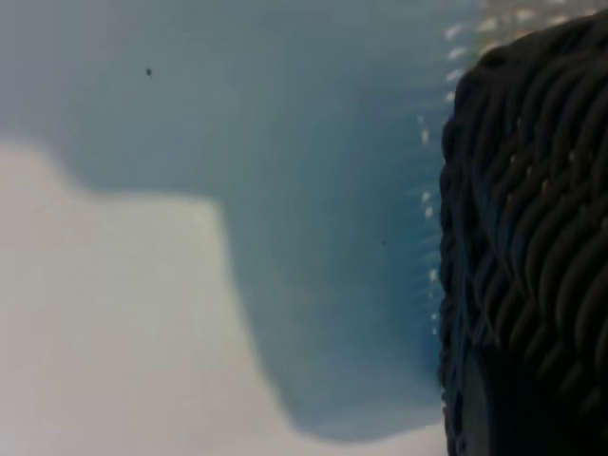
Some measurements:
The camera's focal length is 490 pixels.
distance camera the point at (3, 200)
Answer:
4.9 inches
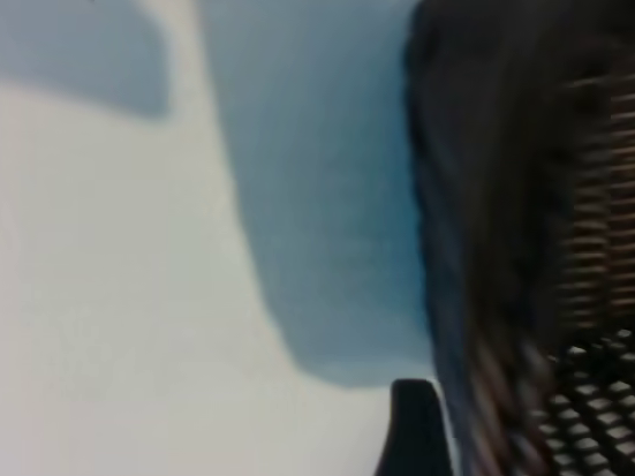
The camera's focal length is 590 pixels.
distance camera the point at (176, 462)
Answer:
9.0 inches
